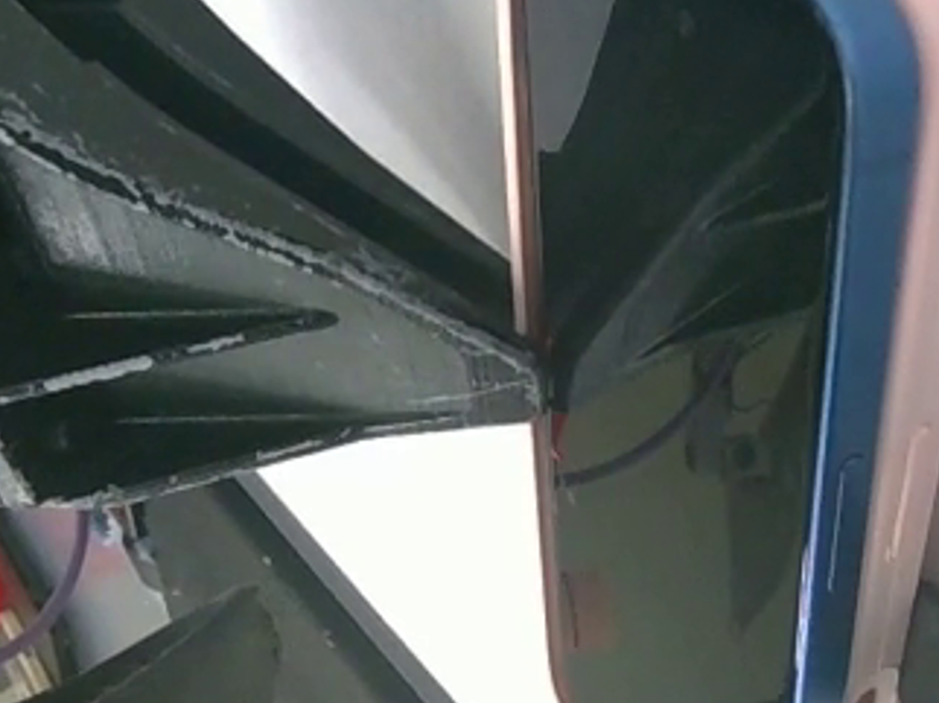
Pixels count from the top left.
Are my finger tips less than 6.1 centimetres off from the phone at pixel (x=587, y=619)?
[a] No [b] Yes
[b]
